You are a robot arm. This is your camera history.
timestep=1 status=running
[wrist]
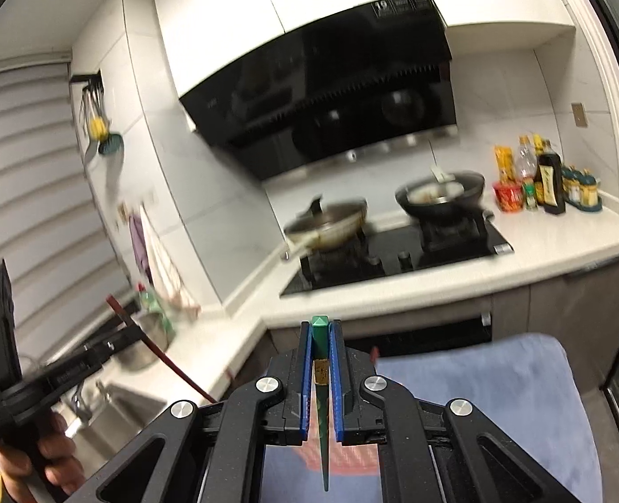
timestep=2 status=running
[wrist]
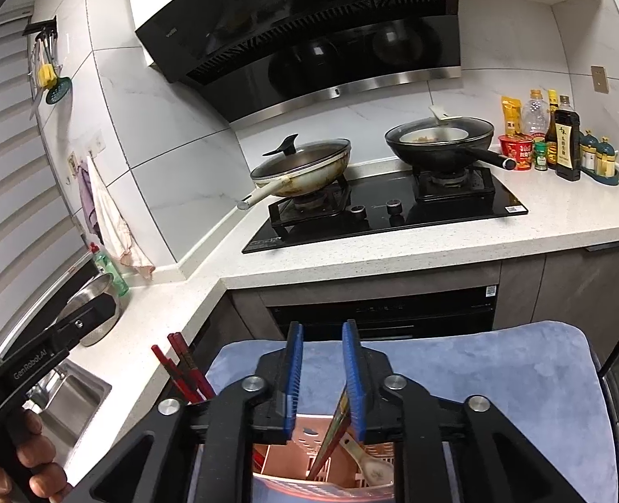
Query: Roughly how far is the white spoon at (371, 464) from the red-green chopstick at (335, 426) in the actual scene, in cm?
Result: 9.1 centimetres
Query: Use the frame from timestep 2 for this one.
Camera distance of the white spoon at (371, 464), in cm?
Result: 21.2 centimetres
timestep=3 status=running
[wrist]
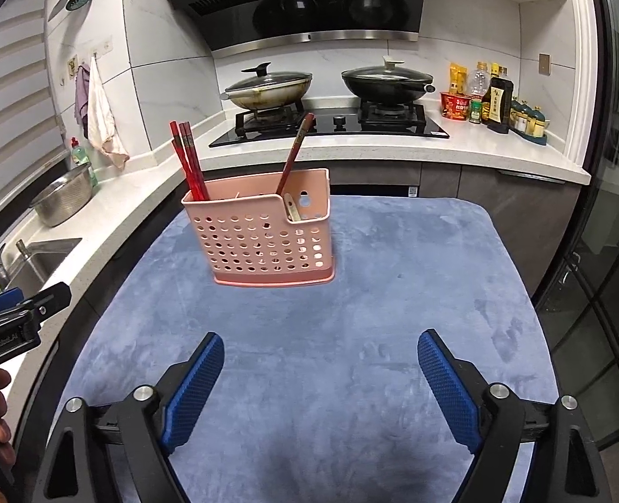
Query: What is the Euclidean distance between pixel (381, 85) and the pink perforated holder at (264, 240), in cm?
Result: 68.8 centimetres
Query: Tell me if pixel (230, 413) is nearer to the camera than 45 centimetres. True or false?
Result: true
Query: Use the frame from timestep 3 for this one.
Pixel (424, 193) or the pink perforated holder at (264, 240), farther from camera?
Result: pixel (424, 193)
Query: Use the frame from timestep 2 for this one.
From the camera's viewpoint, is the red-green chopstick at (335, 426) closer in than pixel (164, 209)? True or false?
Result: true
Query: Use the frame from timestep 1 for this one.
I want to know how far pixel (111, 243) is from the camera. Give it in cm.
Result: 97.2 centimetres
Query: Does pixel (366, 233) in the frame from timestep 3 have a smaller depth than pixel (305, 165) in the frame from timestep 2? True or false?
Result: true
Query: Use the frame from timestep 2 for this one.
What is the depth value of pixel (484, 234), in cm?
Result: 48.7 centimetres
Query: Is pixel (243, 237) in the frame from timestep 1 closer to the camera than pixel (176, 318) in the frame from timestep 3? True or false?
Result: false
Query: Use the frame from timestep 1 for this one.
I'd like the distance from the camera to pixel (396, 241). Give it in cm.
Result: 99.6 centimetres
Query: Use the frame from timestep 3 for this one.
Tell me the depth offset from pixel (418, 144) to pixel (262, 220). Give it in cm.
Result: -33.0 centimetres
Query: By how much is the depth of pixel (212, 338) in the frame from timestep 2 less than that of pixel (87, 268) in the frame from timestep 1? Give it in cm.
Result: 21.2 centimetres
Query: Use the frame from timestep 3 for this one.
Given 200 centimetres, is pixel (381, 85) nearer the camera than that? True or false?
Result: true
